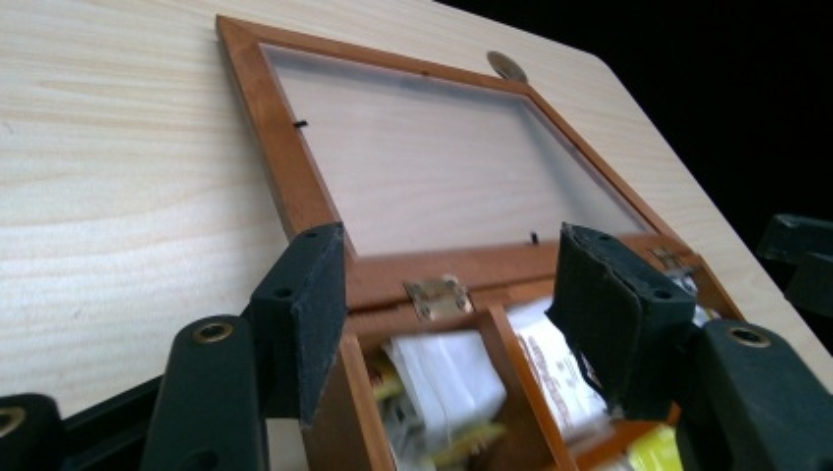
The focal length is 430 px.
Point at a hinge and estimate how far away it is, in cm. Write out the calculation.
Location: (439, 295)
Endpoints: (435, 279), (442, 316)
Span in the image = √((442 − 435)² + (316 − 279)²) = 38 px
Actual span ≈ 1.4 cm
Distance from the camera = focal length × actual span ÷ span in the image = 430 × 1.4 ÷ 38 = 15.8 cm
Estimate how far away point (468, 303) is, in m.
0.158
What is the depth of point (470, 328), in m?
0.164
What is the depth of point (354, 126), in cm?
25.8
